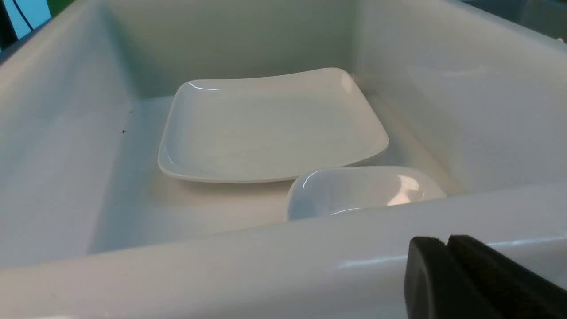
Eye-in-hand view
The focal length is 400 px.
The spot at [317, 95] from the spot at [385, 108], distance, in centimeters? About 9.0cm.
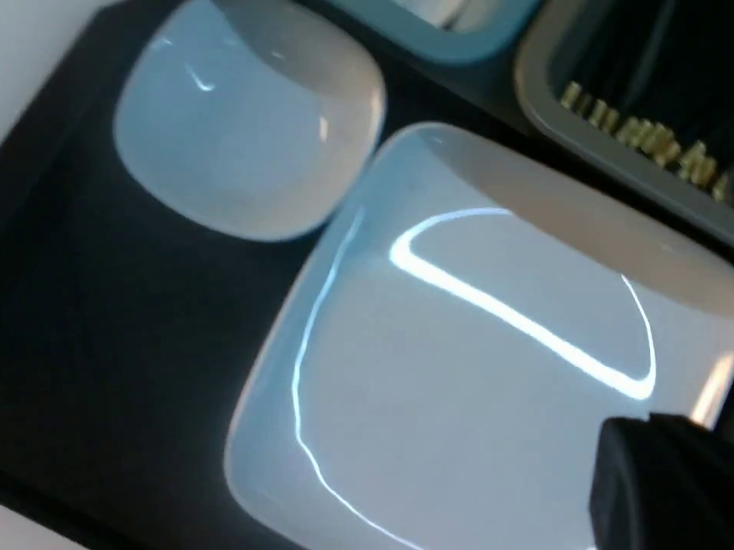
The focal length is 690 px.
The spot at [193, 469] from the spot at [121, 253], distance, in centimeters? About 11.9cm.
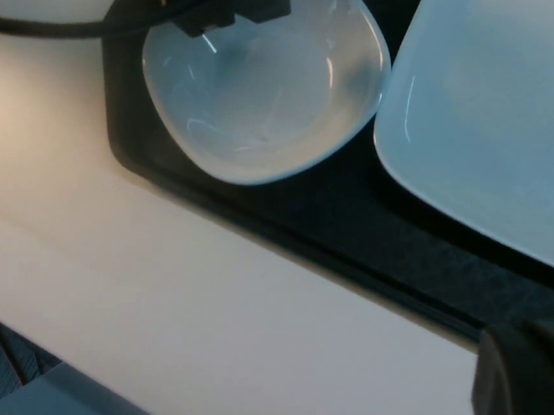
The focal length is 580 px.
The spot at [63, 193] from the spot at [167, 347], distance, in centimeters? About 11.5cm.
